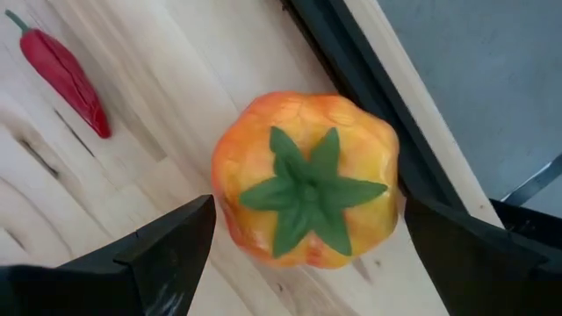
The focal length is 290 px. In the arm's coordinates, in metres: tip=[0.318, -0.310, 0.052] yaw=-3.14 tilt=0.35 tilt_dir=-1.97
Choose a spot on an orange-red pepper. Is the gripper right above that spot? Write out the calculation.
Orange-red pepper: pixel (306, 179)
Spot straight below the gripper: (311, 208)
Offset right in the image ≈ -0.004 m
Offset up in the image ≈ 0.011 m
Image right, in the arm's axes = (cos(yaw), sin(yaw)) = (cos(-3.14), sin(-3.14)) = (-1.000, -0.002)
Image up, in the arm's axes = (-sin(yaw), cos(yaw)) = (0.002, -1.000)
Move = offset right × image right + offset up × image up = -0.004 × (-1.000, -0.002) + 0.011 × (0.002, -1.000) = (0.004, -0.011) m
Goal = tip + move = (0.318, -0.310) + (0.004, -0.011) = (0.322, -0.321) m
Length of the move = √(0.004² + (-0.011)²) = 0.012 m
Lined up (within 0.02 m)? 0.012 < 0.02, so yes
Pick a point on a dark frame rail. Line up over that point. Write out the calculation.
Dark frame rail: pixel (386, 95)
Spot straight below the gripper: (311, 208)
Offset right in the image ≈ 0.046 m
Offset up in the image ≈ 0.050 m
Image right, in the arm's axes = (cos(yaw), sin(yaw)) = (cos(-3.14), sin(-3.14)) = (-1.000, -0.002)
Image up, in the arm's axes = (-sin(yaw), cos(yaw)) = (0.002, -1.000)
Move = offset right × image right + offset up × image up = 0.046 × (-1.000, -0.002) + 0.050 × (0.002, -1.000) = (-0.046, -0.050) m
Goal = tip + move = (0.318, -0.310) + (-0.046, -0.050) = (0.272, -0.360) m
Length of the move = √((-0.046)² + (-0.050)²) = 0.068 m
Lined up to begin with (within 0.02 m)? 0.068 ≥ 0.02, so no
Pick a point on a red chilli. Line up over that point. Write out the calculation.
Red chilli: pixel (64, 72)
Spot straight below the gripper: (311, 208)
Offset right in the image ≈ -0.111 m
Offset up in the image ≈ 0.058 m
Image right, in the arm's axes = (cos(yaw), sin(yaw)) = (cos(-3.14), sin(-3.14)) = (-1.000, -0.002)
Image up, in the arm's axes = (-sin(yaw), cos(yaw)) = (0.002, -1.000)
Move = offset right × image right + offset up × image up = -0.111 × (-1.000, -0.002) + 0.058 × (0.002, -1.000) = (0.111, -0.058) m
Goal = tip + move = (0.318, -0.310) + (0.111, -0.058) = (0.429, -0.368) m
Length of the move = √(0.111² + (-0.058)²) = 0.125 m
Lined up to begin with (within 0.02 m)? 0.125 ≥ 0.02, so no
